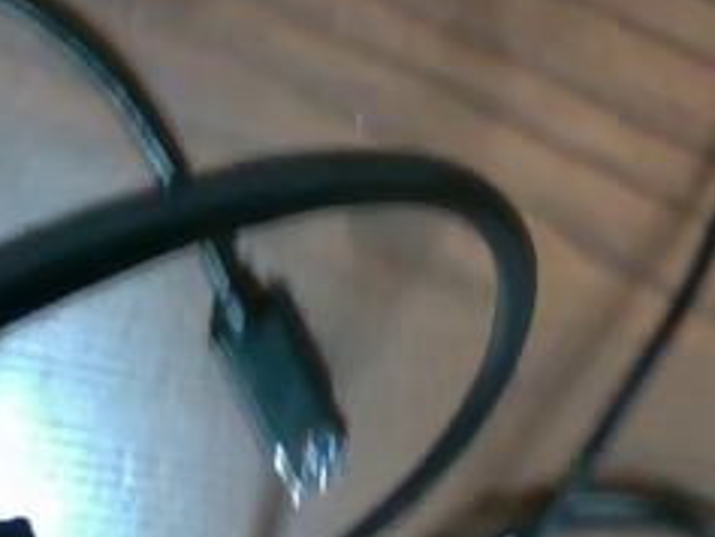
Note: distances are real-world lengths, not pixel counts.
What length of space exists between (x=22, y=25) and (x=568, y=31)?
0.322 feet

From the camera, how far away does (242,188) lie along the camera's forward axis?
182 mm

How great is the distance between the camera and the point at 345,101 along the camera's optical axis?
18.0cm

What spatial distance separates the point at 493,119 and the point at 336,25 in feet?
0.12

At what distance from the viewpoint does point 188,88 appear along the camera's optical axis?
0.568ft

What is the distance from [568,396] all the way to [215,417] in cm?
7.7

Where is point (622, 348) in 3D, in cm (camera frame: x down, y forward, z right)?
(1.8, 21.5, 5.9)

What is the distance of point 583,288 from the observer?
0.679 ft

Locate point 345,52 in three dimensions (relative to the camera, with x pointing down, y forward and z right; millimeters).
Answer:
(-39, 177, -2)

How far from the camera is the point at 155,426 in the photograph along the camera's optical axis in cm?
19.5

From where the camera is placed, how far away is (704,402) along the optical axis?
22.6 cm

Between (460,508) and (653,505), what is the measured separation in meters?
0.05

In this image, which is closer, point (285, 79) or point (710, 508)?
point (285, 79)

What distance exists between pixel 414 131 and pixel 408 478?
7.7 cm

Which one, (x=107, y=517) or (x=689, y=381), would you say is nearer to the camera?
(x=107, y=517)

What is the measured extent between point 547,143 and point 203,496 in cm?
9.9

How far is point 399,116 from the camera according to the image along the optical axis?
184 mm

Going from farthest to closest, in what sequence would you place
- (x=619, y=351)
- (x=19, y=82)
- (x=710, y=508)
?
(x=710, y=508) > (x=619, y=351) > (x=19, y=82)

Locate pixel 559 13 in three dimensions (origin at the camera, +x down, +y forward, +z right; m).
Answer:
(-0.049, 0.183, 0.039)

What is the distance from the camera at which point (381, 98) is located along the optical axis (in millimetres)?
181

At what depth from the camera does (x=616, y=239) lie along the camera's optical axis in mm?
205

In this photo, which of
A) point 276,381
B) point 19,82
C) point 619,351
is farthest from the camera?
point 619,351
